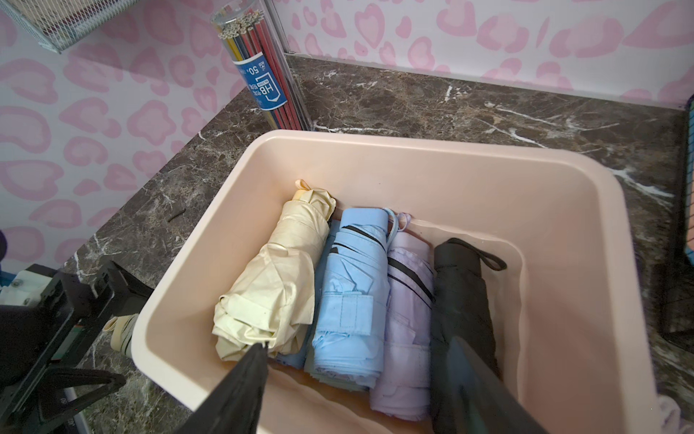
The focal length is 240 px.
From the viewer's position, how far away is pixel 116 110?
0.478 metres

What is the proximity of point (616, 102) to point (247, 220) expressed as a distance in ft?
1.686

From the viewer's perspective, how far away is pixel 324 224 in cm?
27.1

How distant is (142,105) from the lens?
0.506 m

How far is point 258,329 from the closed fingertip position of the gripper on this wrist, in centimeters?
12.1

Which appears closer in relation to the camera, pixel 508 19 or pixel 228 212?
pixel 228 212

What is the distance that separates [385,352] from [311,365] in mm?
72

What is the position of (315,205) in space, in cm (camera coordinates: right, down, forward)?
(-3.2, -1.3, 27.2)

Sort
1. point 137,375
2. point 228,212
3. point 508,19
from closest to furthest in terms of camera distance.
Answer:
point 228,212
point 137,375
point 508,19

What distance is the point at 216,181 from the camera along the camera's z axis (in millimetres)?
471

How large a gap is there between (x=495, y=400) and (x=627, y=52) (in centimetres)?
50.2

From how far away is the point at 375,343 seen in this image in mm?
194

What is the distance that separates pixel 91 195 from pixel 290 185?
0.492 m

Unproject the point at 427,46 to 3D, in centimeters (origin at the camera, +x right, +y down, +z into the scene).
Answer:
(16.0, -30.9, 46.9)

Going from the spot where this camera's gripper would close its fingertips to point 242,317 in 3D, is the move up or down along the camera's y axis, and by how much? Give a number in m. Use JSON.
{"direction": "down", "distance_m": 0.021}

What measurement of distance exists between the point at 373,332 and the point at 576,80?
18.88 inches

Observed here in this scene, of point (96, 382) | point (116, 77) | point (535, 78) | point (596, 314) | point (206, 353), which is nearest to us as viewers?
point (596, 314)

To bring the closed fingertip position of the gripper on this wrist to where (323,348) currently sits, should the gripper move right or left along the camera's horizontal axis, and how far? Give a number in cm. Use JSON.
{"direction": "left", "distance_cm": 2.2}

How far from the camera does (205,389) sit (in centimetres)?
14.7

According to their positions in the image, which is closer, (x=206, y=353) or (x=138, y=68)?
(x=206, y=353)

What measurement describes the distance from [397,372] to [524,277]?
0.469 feet

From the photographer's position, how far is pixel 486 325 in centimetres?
21.6

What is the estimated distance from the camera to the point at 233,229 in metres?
0.236

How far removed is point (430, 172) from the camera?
21.3cm

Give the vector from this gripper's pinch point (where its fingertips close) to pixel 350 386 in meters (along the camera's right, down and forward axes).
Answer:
(0.000, 0.092, 0.126)

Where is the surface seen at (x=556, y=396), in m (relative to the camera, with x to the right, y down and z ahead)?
(0.131, 0.103, 0.150)

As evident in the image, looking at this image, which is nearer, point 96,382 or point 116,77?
point 96,382
